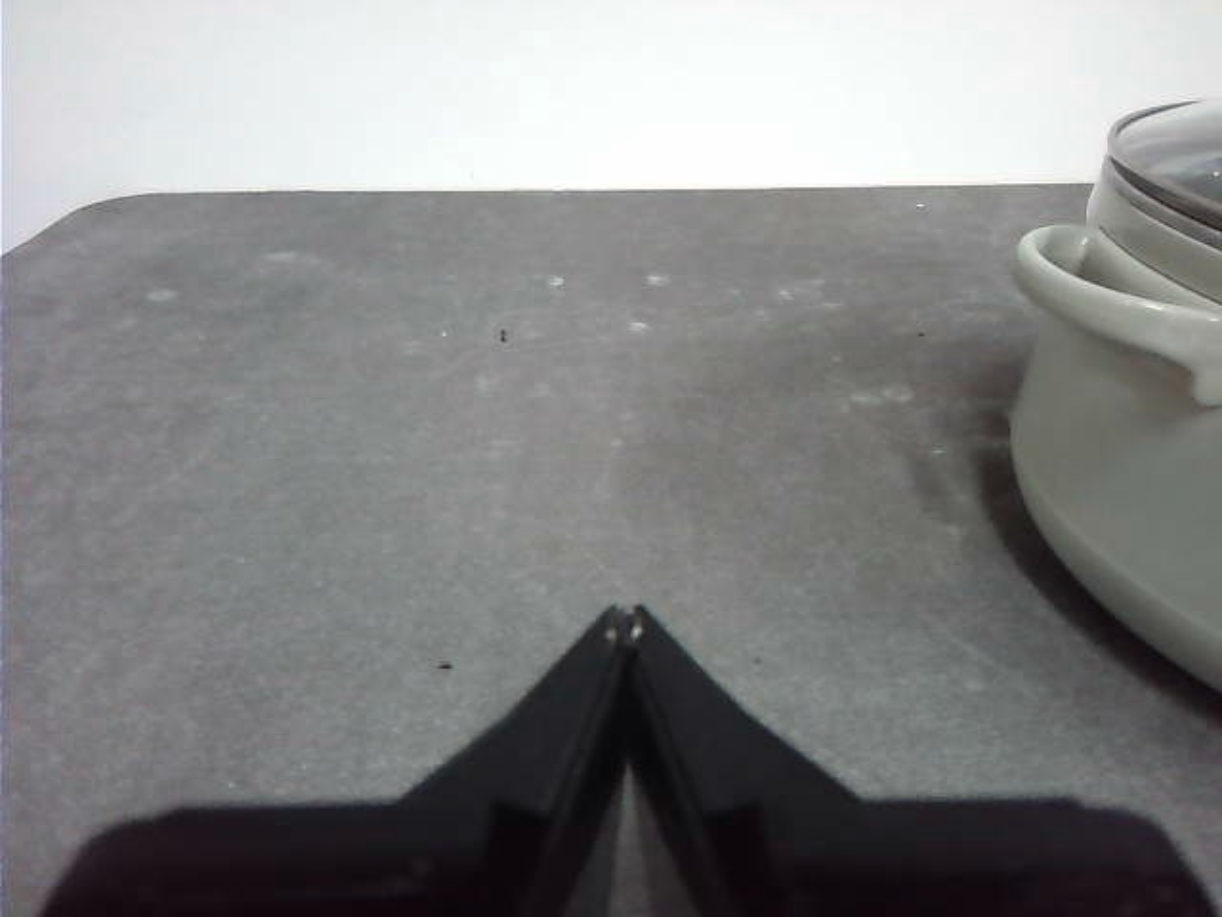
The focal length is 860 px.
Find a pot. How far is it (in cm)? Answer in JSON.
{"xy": [1117, 415], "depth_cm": 25.8}
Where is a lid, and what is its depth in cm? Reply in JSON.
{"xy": [1165, 151], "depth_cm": 31.4}
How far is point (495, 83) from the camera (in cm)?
68.7
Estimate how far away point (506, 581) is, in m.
0.317
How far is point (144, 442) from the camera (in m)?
0.393
